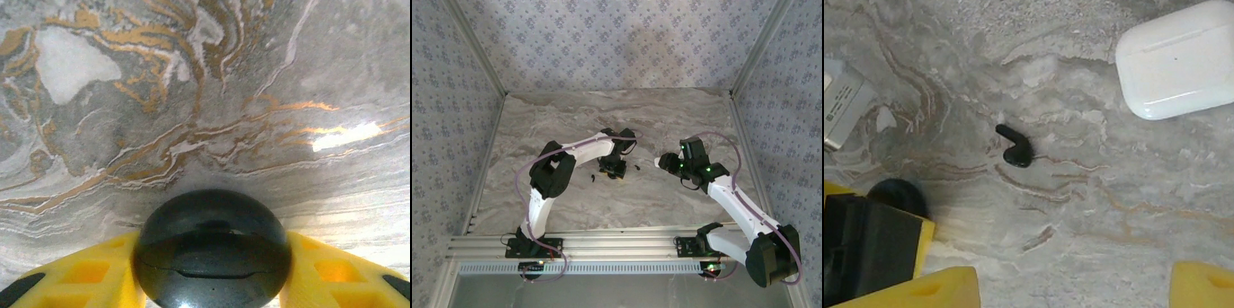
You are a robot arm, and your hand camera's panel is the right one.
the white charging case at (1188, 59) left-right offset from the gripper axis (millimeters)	right 48
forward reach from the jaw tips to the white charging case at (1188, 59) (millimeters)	108
